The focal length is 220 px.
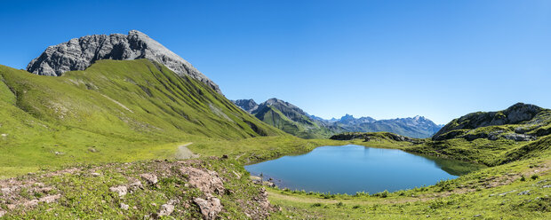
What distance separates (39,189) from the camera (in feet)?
42.4

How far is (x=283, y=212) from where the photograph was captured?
83.2 feet

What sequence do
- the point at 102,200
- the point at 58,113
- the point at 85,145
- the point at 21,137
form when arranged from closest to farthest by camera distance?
the point at 102,200 < the point at 21,137 < the point at 85,145 < the point at 58,113

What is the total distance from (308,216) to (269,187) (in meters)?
28.0

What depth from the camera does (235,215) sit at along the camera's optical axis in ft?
63.0

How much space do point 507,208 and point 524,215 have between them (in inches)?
93.7

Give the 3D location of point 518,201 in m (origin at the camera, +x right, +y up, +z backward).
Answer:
(22.31, -8.44, -20.14)

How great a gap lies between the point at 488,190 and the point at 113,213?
44.7 metres

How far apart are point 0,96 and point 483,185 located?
134785 mm

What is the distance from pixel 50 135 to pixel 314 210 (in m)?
76.7

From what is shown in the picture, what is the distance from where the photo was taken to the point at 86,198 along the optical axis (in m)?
13.3

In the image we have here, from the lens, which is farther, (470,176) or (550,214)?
(470,176)

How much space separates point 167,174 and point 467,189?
4530 cm

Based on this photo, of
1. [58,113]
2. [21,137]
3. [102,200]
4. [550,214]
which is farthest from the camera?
[58,113]

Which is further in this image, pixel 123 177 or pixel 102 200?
pixel 123 177

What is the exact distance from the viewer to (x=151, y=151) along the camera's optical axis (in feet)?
254

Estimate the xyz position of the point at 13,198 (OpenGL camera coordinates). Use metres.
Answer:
(-13.85, -4.68, -11.61)

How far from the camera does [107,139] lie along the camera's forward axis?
77.8 meters

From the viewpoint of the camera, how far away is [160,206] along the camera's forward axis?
51.7ft

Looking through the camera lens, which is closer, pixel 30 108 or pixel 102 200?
pixel 102 200

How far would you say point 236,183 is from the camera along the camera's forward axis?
86.5ft

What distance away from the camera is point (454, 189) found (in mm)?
37781

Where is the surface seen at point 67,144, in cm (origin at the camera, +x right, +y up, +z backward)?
(-5793, -955, -6125)
